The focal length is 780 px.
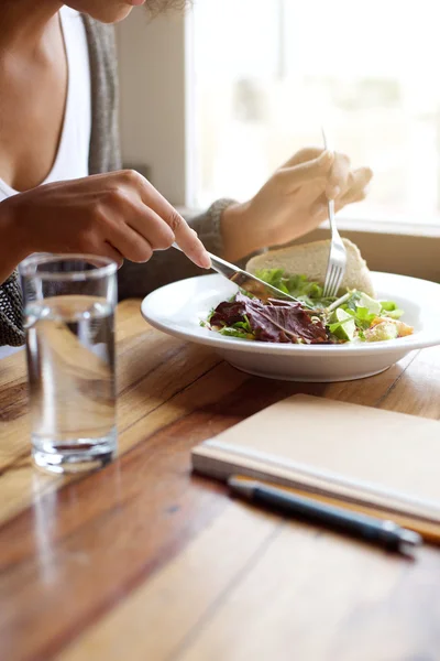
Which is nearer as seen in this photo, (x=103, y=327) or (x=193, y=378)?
(x=103, y=327)

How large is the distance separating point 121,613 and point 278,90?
1851 mm

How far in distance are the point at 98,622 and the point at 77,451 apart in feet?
0.83

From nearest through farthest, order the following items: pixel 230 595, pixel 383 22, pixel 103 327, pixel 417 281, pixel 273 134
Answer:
pixel 230 595 → pixel 103 327 → pixel 417 281 → pixel 383 22 → pixel 273 134

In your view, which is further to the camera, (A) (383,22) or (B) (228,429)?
(A) (383,22)

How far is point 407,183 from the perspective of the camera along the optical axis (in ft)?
10.9

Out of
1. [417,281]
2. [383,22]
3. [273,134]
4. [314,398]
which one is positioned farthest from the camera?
[273,134]

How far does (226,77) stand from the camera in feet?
6.68

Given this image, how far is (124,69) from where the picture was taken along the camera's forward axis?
2.00 m

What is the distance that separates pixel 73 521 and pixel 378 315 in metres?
0.68

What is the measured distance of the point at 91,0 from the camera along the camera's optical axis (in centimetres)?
125

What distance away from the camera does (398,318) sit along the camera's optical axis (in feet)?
4.14

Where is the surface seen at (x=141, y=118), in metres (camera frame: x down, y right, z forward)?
(-0.55, -0.20, 2.02)

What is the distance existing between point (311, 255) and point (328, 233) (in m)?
0.39

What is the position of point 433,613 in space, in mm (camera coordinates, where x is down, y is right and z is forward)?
(209, 158, 576)

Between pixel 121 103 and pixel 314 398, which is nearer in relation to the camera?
pixel 314 398

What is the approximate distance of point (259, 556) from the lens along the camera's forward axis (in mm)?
646

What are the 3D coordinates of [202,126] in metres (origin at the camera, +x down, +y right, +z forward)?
(-0.54, -0.04, 2.04)

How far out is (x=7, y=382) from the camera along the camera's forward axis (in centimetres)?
108

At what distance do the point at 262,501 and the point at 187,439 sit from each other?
0.59 feet

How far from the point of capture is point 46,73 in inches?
61.2

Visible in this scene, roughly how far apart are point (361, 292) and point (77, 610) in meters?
0.84

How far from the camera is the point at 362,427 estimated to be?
0.87 m
